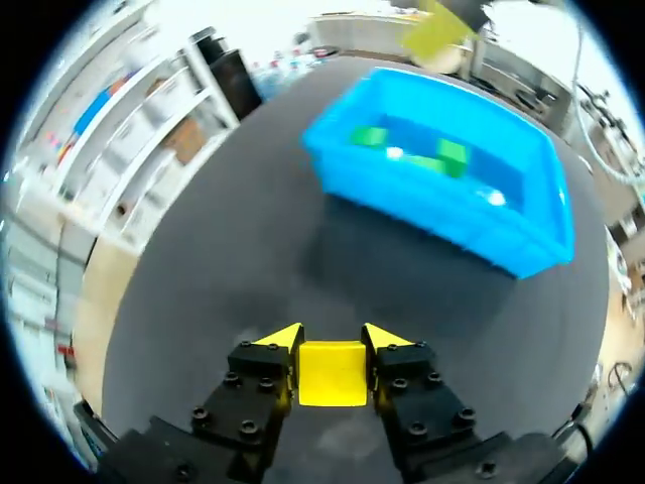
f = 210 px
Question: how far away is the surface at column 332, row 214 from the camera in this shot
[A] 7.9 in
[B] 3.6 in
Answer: A

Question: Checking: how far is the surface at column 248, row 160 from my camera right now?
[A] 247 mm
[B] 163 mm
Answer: A

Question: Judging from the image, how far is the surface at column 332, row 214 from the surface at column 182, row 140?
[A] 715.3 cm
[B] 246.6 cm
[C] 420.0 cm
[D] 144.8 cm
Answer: D

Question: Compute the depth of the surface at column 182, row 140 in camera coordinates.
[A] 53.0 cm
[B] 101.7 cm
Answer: B

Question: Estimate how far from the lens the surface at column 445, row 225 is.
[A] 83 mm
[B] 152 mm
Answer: B

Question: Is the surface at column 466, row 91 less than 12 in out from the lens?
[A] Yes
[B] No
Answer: A

